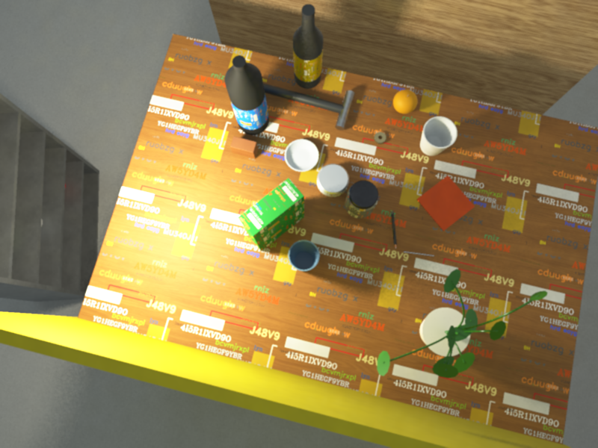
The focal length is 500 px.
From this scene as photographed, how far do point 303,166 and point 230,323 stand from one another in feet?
1.506

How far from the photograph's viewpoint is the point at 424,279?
1.295 metres

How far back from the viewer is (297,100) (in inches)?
54.59

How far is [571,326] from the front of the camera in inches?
49.84

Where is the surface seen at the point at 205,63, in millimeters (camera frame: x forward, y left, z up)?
(1433, 269, 460)

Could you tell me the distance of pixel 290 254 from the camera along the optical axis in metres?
1.225

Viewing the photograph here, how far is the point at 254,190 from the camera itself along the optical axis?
4.436 feet

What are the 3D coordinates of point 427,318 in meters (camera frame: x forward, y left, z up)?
(1.176, -0.302, -0.222)

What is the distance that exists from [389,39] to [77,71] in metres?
1.418

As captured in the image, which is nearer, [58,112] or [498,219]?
[498,219]

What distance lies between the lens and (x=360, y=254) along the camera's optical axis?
131.2cm

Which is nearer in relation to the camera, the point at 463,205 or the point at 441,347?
the point at 441,347

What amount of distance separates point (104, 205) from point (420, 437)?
1.738 meters

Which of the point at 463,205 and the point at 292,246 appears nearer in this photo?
the point at 292,246

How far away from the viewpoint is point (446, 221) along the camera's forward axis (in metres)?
1.324

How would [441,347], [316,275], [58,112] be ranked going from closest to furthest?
[441,347] → [316,275] → [58,112]

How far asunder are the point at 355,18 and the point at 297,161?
58.1cm

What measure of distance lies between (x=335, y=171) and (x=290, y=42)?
0.750 metres

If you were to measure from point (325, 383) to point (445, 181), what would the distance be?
2.020ft

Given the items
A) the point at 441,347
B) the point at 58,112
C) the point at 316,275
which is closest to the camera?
the point at 441,347

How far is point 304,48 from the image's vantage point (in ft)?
4.008

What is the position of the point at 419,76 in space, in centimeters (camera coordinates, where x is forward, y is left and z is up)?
(184.5, -44.6, 54.5)

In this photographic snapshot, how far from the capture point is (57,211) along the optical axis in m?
1.777
